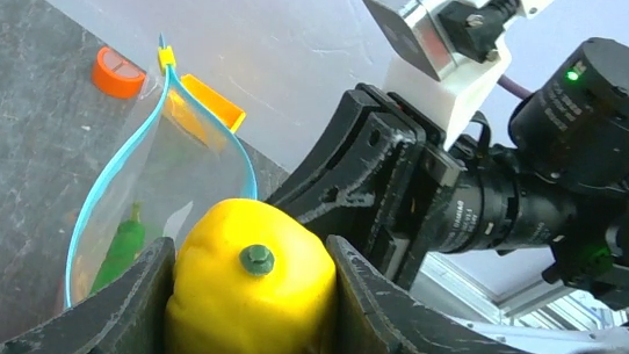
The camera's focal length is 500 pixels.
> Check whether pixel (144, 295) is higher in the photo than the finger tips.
no
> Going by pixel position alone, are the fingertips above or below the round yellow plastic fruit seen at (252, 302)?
above
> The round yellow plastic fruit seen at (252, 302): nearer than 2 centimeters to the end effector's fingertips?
no
